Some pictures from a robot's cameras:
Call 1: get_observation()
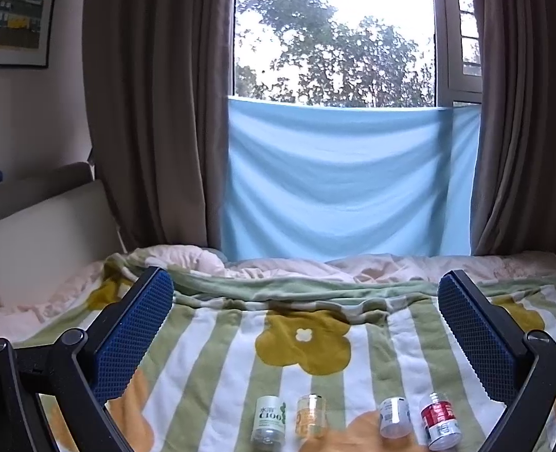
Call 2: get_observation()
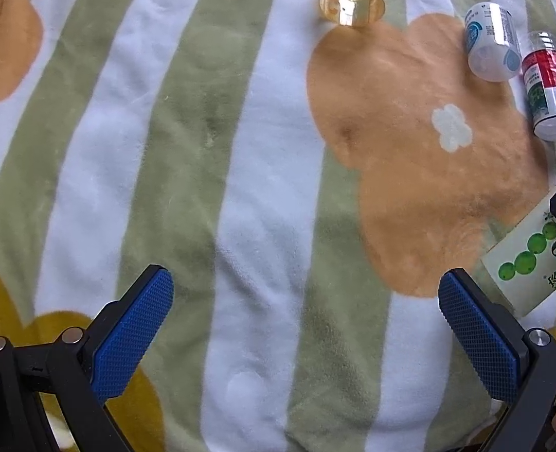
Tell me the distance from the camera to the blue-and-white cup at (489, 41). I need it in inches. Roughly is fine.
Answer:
9
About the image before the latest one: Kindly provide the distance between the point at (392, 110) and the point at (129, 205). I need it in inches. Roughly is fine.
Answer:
43
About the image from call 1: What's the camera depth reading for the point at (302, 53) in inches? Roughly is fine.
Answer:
45
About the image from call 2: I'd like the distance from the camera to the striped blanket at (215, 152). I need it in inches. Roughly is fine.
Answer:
9
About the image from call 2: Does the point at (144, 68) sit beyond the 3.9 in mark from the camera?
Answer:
yes
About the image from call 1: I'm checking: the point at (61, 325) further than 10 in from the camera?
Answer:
yes
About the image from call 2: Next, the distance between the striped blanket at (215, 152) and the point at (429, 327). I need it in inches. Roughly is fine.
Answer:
9
